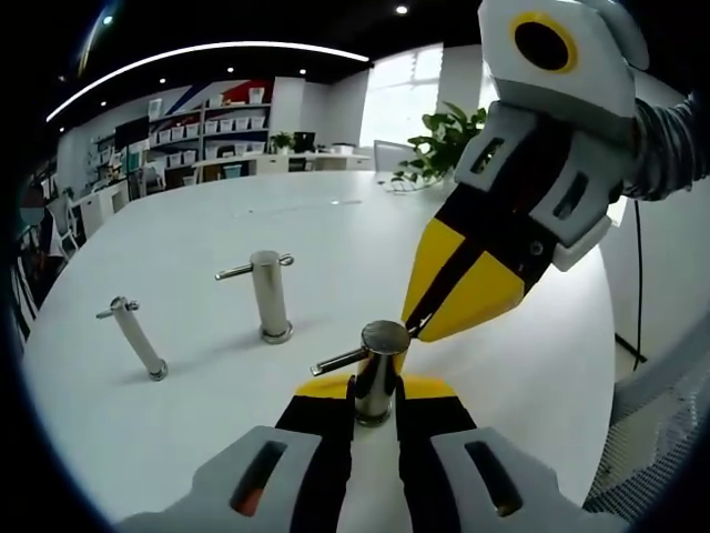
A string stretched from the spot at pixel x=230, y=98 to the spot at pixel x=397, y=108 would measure 358.8 cm.
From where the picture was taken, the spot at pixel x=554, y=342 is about 18.1 cm away.
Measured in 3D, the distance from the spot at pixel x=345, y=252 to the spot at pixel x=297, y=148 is 361.9 cm.
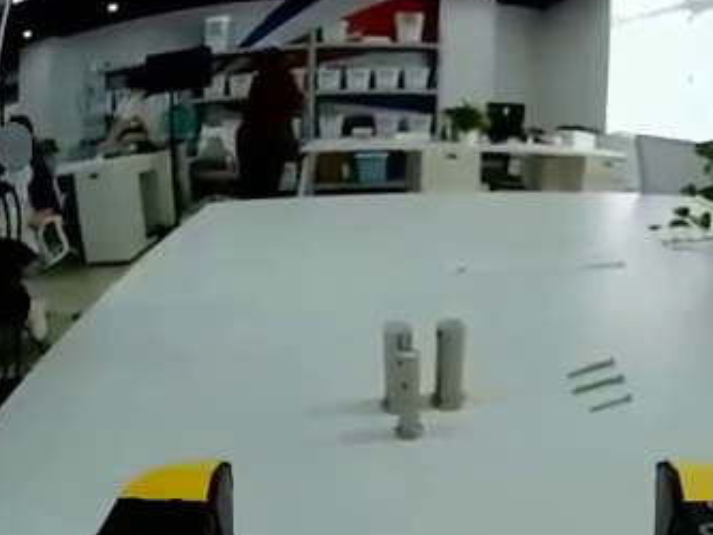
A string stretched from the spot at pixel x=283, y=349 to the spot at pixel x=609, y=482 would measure 29.1 cm.
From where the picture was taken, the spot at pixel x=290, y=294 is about 53.8 cm away.
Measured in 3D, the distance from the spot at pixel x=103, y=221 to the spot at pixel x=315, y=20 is 373.5 cm.
